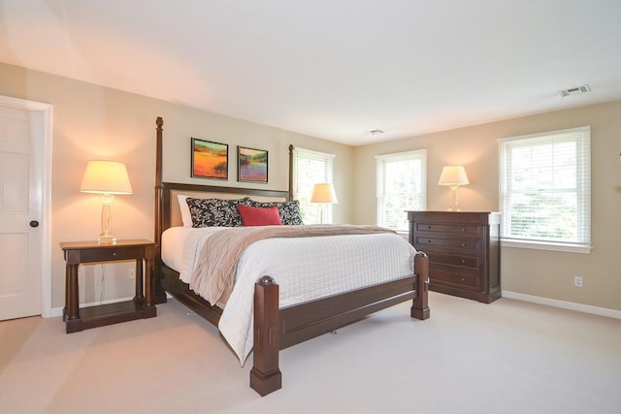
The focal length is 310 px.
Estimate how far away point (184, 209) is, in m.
3.607
